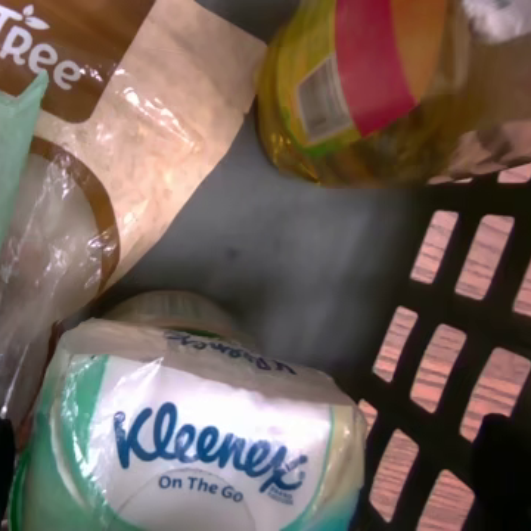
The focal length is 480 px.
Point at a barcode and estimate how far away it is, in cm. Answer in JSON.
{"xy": [325, 112], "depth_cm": 11.6}
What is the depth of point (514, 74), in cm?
6.5
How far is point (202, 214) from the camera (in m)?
0.177
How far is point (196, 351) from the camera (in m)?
0.084
